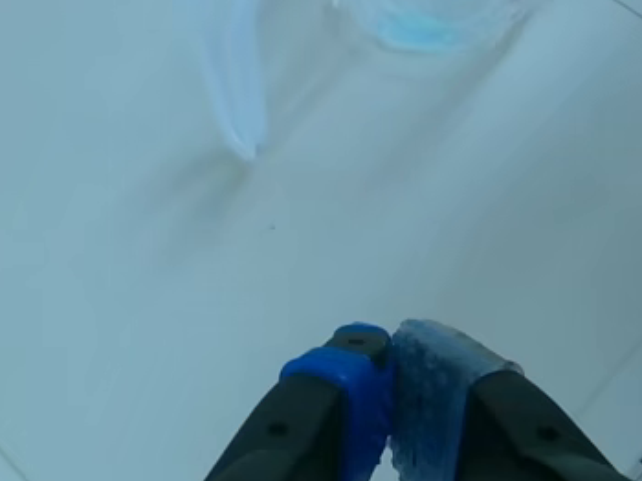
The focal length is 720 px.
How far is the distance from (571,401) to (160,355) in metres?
0.130

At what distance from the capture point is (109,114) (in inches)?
10.62

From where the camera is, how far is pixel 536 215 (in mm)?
235

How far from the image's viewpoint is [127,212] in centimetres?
25.5

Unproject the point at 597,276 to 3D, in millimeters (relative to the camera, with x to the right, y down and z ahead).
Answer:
(86, 11, 225)

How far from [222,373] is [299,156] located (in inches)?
3.10

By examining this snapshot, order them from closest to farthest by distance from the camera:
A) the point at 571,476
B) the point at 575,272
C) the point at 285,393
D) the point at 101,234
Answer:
the point at 571,476
the point at 285,393
the point at 575,272
the point at 101,234

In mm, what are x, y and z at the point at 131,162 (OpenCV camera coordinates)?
(-67, -27, 261)

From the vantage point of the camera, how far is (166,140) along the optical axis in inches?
10.34

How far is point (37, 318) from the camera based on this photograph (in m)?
0.244

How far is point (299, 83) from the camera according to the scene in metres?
0.263

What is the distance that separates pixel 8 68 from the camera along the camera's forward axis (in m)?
0.283

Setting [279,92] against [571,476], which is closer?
[571,476]

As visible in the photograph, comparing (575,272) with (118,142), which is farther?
(118,142)

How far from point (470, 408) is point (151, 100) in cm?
20.1

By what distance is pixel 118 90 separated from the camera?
273 mm

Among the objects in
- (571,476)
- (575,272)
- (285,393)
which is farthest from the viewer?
(575,272)

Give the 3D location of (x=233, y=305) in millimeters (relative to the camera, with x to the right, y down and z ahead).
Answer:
(-29, 22, 237)

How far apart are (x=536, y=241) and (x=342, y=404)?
0.481 ft

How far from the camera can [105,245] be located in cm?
25.1

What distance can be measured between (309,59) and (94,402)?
140 mm

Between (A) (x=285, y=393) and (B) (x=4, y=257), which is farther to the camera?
(B) (x=4, y=257)

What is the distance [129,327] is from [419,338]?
0.468ft
